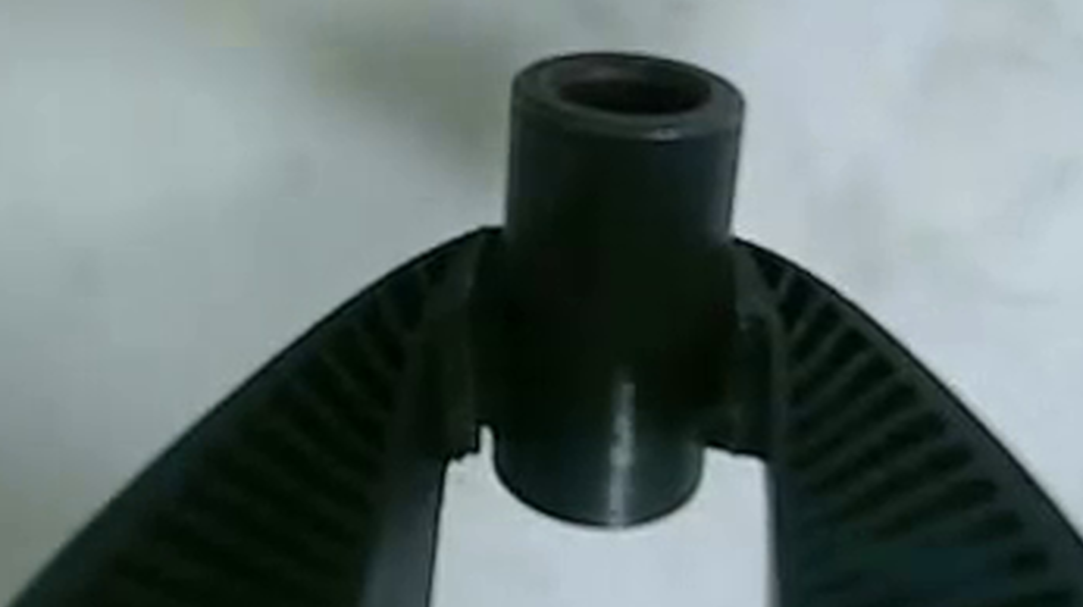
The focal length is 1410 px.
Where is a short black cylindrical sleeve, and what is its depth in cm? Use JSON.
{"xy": [624, 167], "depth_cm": 11.2}
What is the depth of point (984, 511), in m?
0.096
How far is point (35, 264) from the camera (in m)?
0.145
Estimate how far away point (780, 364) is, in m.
0.112
